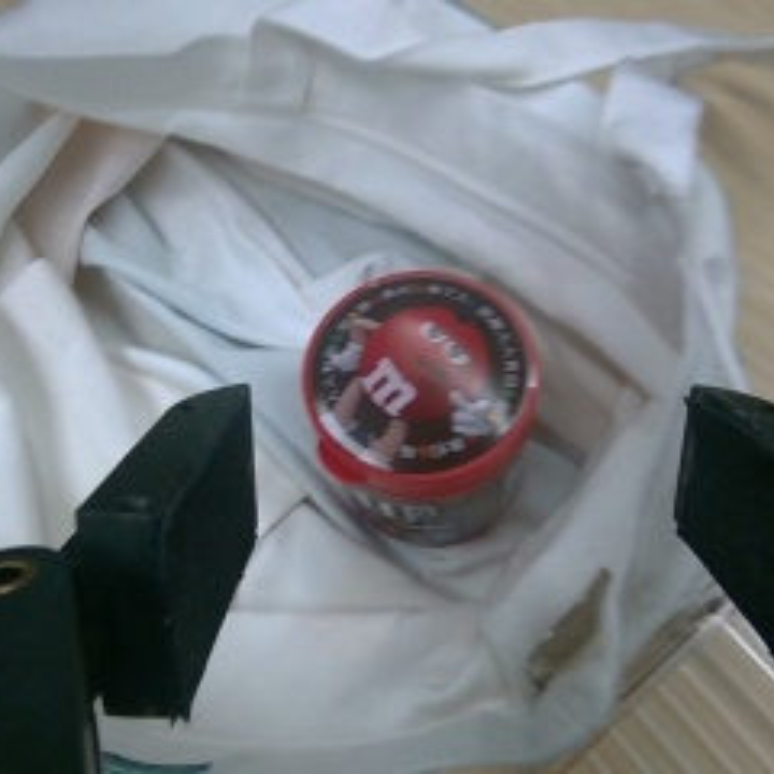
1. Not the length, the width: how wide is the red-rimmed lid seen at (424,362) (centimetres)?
Approx. 6.2 cm
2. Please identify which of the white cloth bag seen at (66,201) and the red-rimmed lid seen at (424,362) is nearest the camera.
The red-rimmed lid
